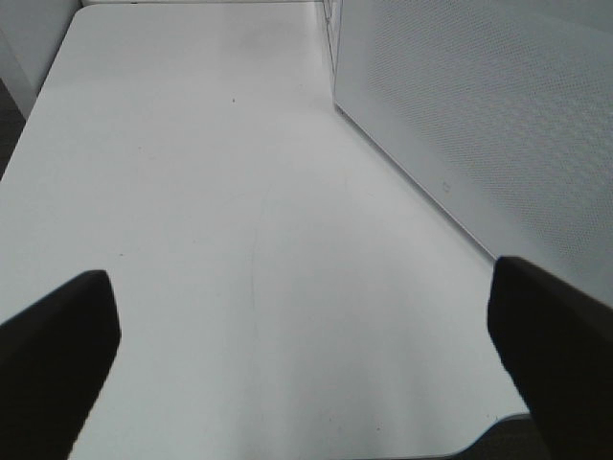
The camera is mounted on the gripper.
- whether the spot at x=231, y=89 is farther from the viewer than the spot at x=142, y=377
A: No
B: Yes
- B: Yes
- Estimate the real-world distance between the spot at x=231, y=89 and the spot at x=184, y=305.
A: 11.0in
B: 5.3in
C: 2.5in
D: 1.2in
- A: 11.0in
- which is nearer, the spot at x=514, y=308 or the spot at x=184, y=305
A: the spot at x=514, y=308
B: the spot at x=184, y=305
- A: the spot at x=514, y=308
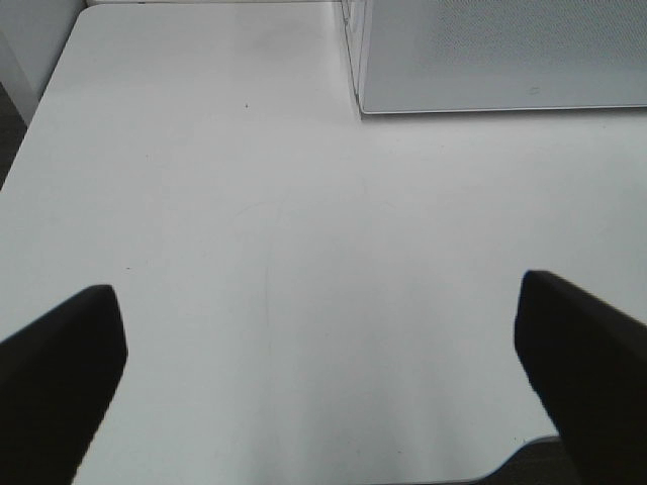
- whether the spot at x=583, y=36 is farther from the viewer than the spot at x=88, y=435
A: Yes
B: No
- A: Yes
- Estimate the real-world distance between the spot at x=361, y=301 and the spot at x=333, y=297.
A: 0.2in
B: 0.5in
C: 0.9in
- C: 0.9in
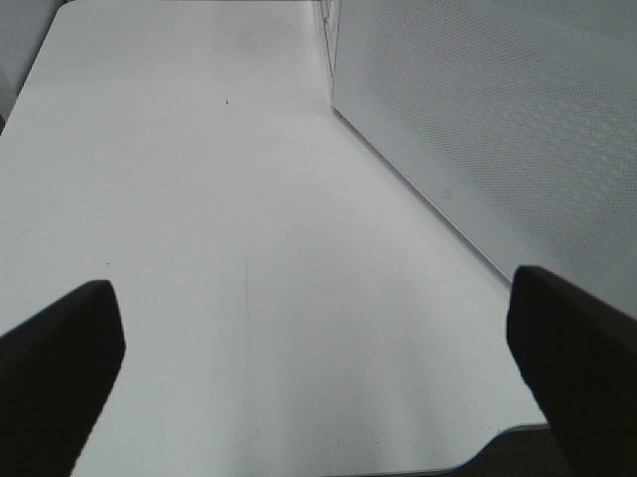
- whether the spot at x=220, y=74 is farther from the viewer than the spot at x=176, y=179
A: Yes
B: No
- A: Yes
- Estimate the real-world distance between the spot at x=232, y=280 and the spot at x=164, y=58.
A: 13.3in
B: 26.4in
- A: 13.3in
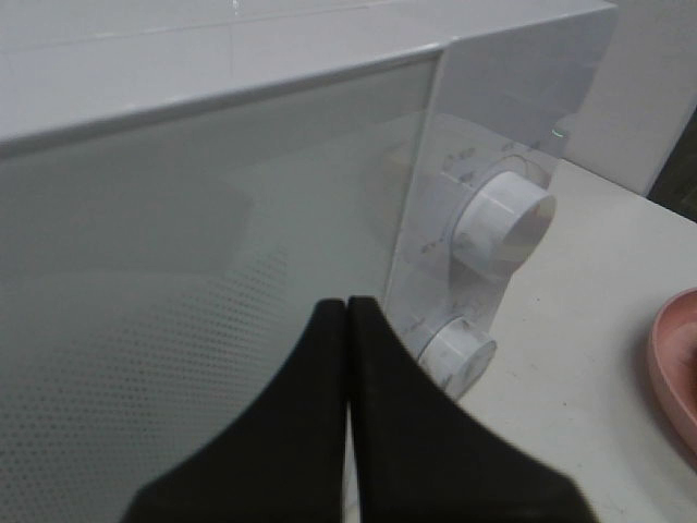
- whether the spot at x=635, y=328 is farther from the viewer than the spot at x=466, y=318
A: No
B: Yes
- B: Yes
- Estimate the real-world distance between the spot at x=384, y=415 and the spot at x=77, y=290.
A: 1.1in
B: 2.2in
C: 4.2in
- B: 2.2in
